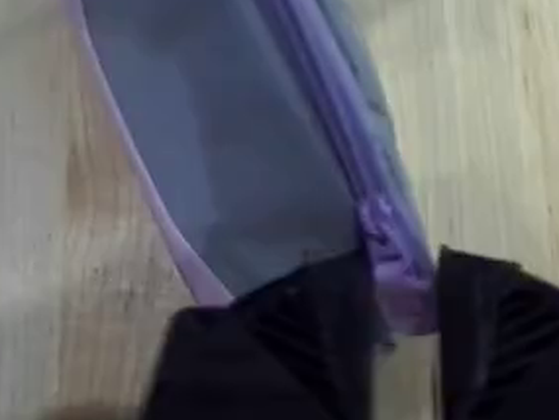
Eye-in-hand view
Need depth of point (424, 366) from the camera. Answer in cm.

Around 27.9 cm.

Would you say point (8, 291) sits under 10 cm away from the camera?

no

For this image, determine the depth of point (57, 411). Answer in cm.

It's roughly 26.2 cm from the lens.

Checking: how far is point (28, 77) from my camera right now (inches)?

About 11.2 in from the camera.

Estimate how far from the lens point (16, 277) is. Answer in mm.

Its depth is about 269 mm.

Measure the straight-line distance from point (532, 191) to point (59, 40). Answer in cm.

approx 19.9 cm

